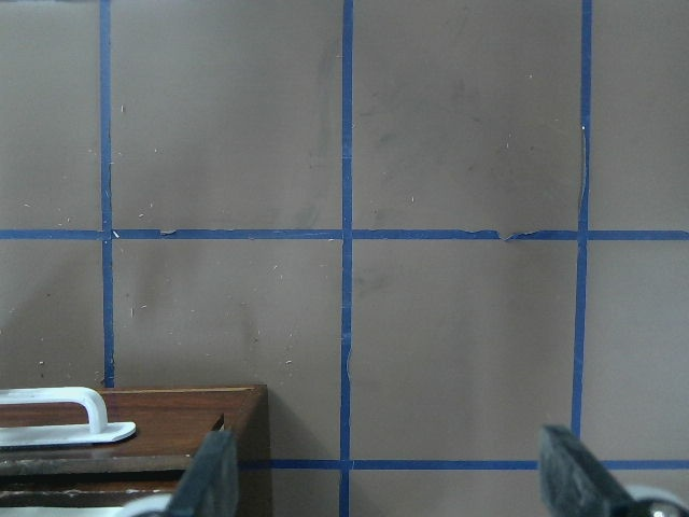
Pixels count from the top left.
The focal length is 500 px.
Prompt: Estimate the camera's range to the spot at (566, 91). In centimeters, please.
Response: approximately 49.6 cm

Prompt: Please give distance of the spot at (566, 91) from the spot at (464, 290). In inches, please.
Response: approximately 8.8 in

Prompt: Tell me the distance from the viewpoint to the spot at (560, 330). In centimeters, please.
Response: approximately 51.0 cm

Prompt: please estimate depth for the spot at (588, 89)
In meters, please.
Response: approximately 0.496 m

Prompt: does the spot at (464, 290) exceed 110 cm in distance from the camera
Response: no

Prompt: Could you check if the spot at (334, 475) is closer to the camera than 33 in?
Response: yes

